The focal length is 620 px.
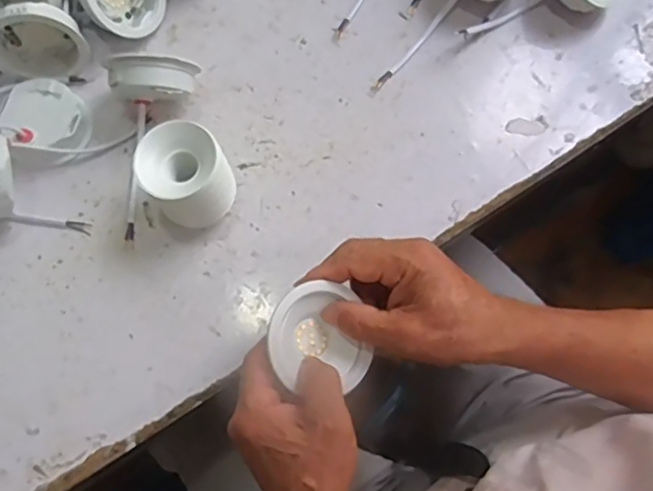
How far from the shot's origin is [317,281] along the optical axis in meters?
0.39

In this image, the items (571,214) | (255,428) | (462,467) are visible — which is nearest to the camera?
(255,428)

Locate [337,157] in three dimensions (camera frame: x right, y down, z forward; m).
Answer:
(0.008, -0.070, 0.492)

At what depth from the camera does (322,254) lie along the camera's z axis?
466mm

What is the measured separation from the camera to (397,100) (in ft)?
1.65

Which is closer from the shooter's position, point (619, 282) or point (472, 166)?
point (472, 166)

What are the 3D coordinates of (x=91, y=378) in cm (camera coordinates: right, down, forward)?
(-16.7, 9.4, 44.1)

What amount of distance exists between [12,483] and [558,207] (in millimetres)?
1021

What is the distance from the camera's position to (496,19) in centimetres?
52.4

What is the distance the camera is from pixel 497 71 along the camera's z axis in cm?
51.2

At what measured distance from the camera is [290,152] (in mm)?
492

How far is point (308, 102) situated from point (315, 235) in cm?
11.5

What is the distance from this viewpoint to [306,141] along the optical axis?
0.49 meters

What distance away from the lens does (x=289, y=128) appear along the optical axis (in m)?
0.50

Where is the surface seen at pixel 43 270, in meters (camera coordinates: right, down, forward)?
(-0.210, 0.019, 0.460)

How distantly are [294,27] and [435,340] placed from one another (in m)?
0.30

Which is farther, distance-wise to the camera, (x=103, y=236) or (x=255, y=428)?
(x=103, y=236)

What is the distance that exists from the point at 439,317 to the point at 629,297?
101.6cm

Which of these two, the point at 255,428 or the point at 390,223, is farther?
the point at 390,223

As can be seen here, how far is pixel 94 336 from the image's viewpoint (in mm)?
448

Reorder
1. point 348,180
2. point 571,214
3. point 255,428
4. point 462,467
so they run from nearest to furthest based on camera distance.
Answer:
point 255,428 < point 462,467 < point 348,180 < point 571,214

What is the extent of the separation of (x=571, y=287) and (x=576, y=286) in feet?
0.03

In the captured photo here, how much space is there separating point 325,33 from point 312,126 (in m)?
0.09
